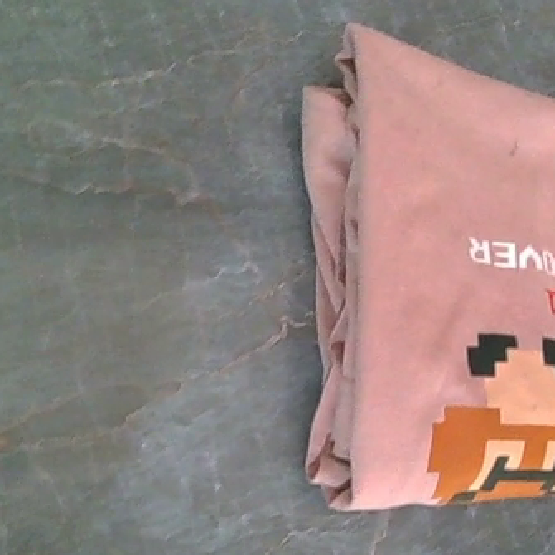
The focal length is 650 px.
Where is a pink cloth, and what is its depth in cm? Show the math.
Position in the image: (514, 239)
Edge pixels: (513, 86), (517, 496)
Apparent span = sqrt((517 - 513)^2 + (496 - 86)^2) = 410 px
Real span ≈ 20.3 cm
Distance from the camera = focal length * real span / apparent span = 650 * 20.3 / 410 = 32.2 cm
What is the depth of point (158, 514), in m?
0.250
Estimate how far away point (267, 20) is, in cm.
30.1
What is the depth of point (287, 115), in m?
0.300
